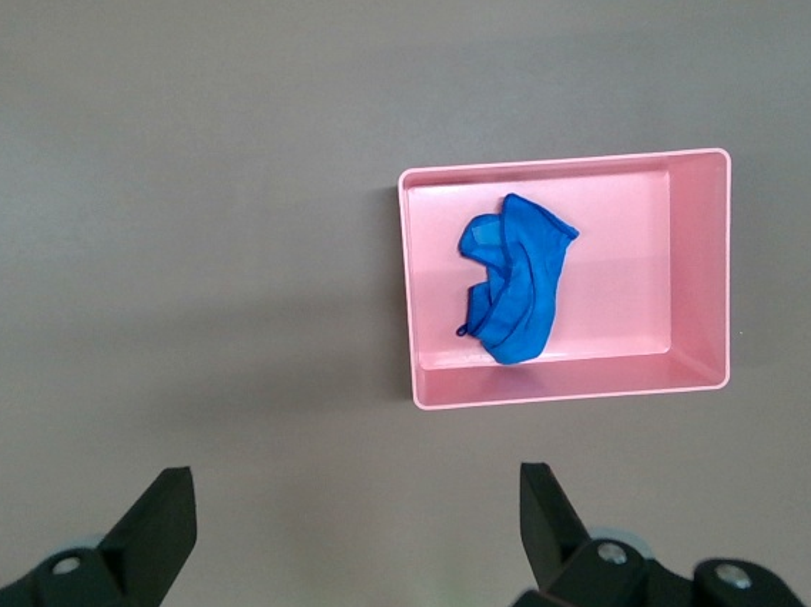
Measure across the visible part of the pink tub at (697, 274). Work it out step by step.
Actual size ≈ 33.5 cm
Edge pixels: (407, 290), (728, 268)
Size in pixels = √((728 - 407)² + (290 - 268)²) = 322 px
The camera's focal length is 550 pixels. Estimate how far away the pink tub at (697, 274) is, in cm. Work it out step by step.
Depth = focal length · actual size / size in pixels = 550 · 33.5 / 322 = 57.2 cm
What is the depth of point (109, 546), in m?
0.115
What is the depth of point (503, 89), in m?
0.613
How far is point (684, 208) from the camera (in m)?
0.602
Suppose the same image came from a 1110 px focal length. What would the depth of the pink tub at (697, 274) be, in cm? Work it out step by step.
Depth = focal length · actual size / size in pixels = 1110 · 33.5 / 322 = 115.5 cm
